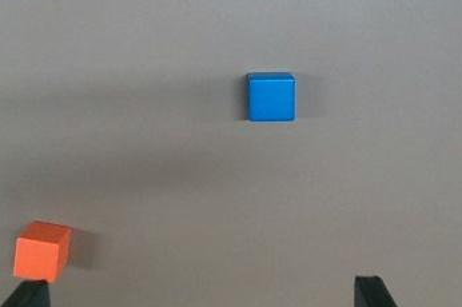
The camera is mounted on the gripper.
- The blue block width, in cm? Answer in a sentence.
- The span of the blue block from edge to edge is 5.0 cm.
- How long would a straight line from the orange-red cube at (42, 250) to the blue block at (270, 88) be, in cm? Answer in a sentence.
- The distance separating the orange-red cube at (42, 250) and the blue block at (270, 88) is roughly 32.4 cm.
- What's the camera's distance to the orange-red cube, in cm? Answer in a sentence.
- The z-distance from the camera to the orange-red cube is 59.7 cm.
